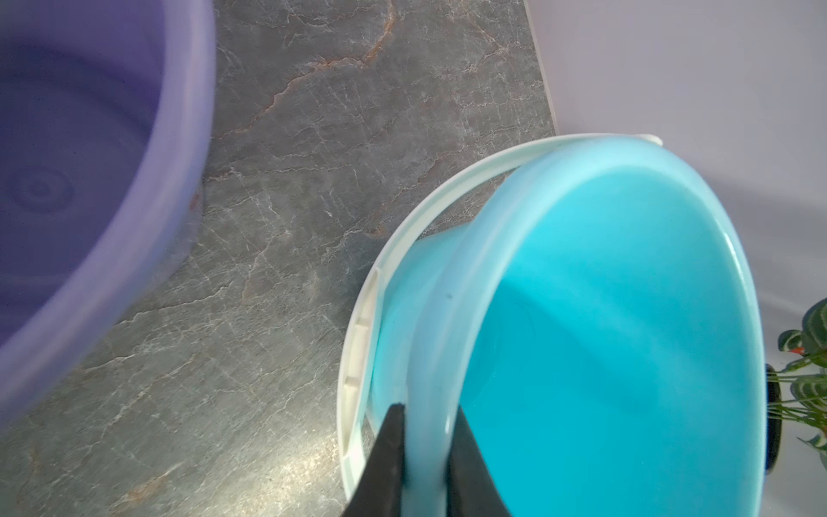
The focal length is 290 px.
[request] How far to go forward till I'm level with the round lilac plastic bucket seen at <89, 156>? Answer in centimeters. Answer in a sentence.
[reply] To be level with the round lilac plastic bucket seen at <89, 156>, the gripper must still advance 13.3 centimeters.
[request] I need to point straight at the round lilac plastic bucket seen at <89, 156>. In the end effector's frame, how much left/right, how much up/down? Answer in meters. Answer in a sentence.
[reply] To center the round lilac plastic bucket seen at <89, 156> on the tool axis, the gripper moves 0.213 meters left and 0.057 meters up.
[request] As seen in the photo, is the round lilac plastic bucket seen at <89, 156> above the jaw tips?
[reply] Yes.
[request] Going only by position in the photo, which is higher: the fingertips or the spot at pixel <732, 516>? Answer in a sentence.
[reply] The fingertips are higher in the photo.
